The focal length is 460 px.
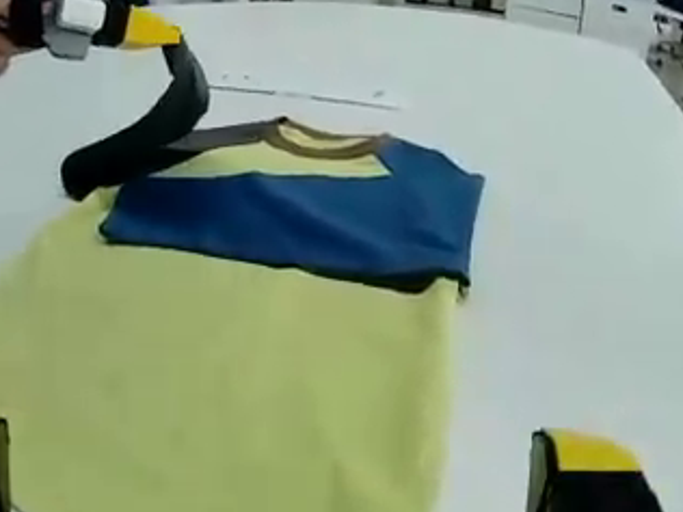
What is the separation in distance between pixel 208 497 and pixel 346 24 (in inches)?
34.30

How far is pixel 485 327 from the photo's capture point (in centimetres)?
28.4

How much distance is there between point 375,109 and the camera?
0.526m

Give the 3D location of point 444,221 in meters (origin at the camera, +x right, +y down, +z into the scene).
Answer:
(0.080, -0.026, 0.348)

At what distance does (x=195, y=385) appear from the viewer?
250 millimetres

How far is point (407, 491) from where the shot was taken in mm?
205

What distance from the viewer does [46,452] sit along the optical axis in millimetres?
206

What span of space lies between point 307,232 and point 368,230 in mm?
46

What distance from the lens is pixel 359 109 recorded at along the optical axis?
528mm

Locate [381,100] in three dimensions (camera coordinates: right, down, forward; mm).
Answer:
(54, -192, 545)

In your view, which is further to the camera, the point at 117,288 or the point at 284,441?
the point at 117,288

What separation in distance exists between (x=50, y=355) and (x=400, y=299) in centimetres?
23.9

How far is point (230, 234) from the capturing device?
343mm

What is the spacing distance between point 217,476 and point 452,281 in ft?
0.622

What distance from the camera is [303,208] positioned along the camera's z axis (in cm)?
35.7

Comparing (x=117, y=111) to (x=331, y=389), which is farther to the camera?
(x=117, y=111)

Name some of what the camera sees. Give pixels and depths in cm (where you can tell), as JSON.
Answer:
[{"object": "olive-brown collar", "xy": [331, 145], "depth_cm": 44.4}, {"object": "dark grey sleeve", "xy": [124, 147]}, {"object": "blue sleeve", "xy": [301, 219], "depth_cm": 35.1}, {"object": "T-shirt", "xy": [217, 381], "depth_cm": 25.3}, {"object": "table", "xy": [625, 251], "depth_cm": 32.8}]

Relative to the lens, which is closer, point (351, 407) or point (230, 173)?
point (351, 407)
